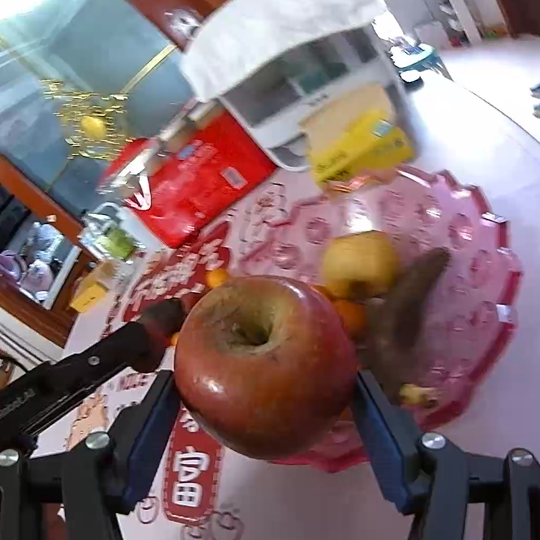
Suppose someone at the camera is told the small orange at (x=354, y=318) is rightward of the red apple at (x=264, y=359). Were they told the truth?
Answer:
yes
Splitting the picture with one vertical line so the small orange at (x=354, y=318) and the red apple land on different sides, which side gets the small orange at (x=354, y=318): left or right?
Answer:
right
Suppose the lens is sharp at the distance of the small orange at (x=354, y=318). Is the red apple blurry from being behind the focus or in front of the focus?
Answer:
in front of the focus
To centre the pink tray at (x=470, y=320) by extending the frame, which side should I extend, right or left?
Answer:
right
If the pink tray at (x=470, y=320) were nudged away from the picture's centre line, which way would it travel, right or left?
Answer:
right
If a function returns true when its first argument is farther from the camera, does `check(the red apple, the small orange at (x=354, y=318))` return true?
Answer:
no
